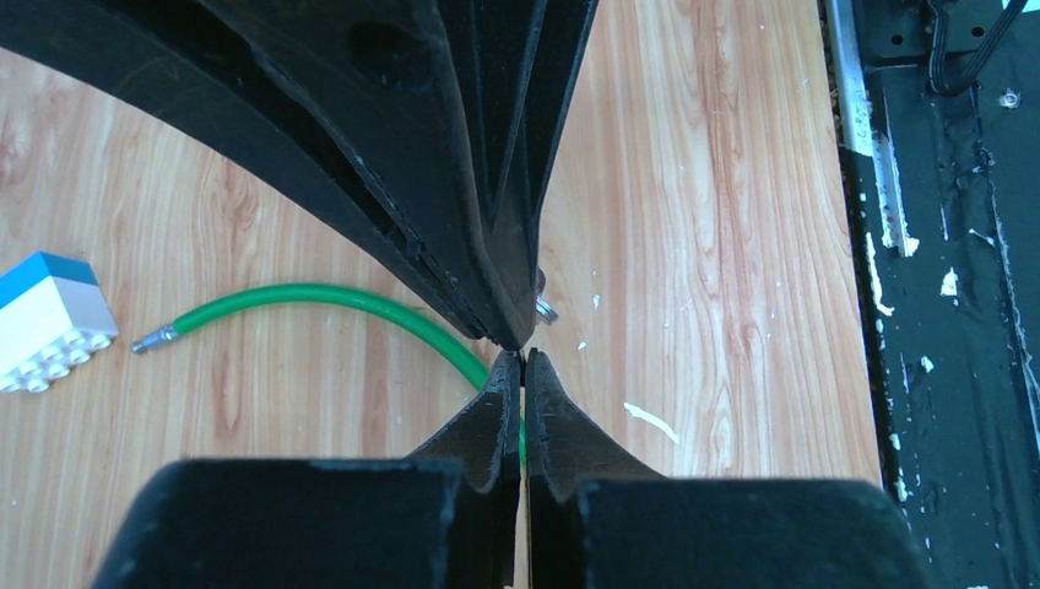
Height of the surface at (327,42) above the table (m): 0.253
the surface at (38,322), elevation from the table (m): 0.032
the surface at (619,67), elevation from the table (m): 0.000
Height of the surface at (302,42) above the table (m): 0.253
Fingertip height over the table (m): 0.146
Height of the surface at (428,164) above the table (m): 0.234
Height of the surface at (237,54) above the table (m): 0.247
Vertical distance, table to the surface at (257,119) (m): 0.241
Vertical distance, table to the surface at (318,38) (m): 0.253
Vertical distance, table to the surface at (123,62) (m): 0.251
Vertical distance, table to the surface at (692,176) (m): 0.000
